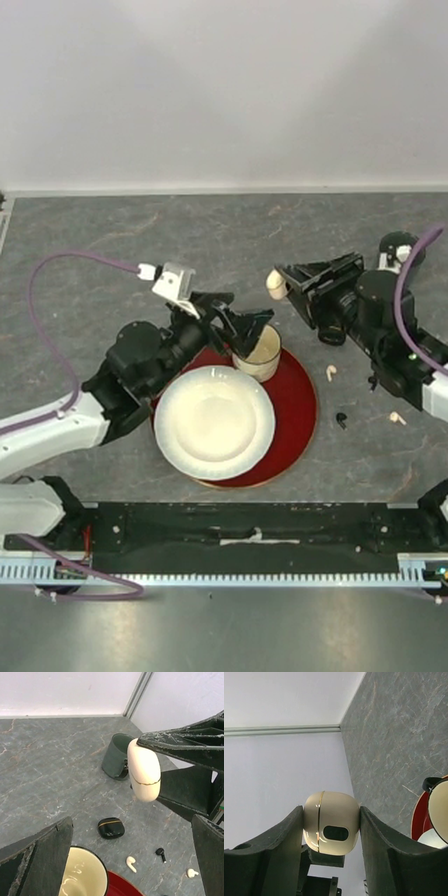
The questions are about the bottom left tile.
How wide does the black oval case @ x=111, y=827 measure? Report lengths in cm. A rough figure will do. 5 centimetres.
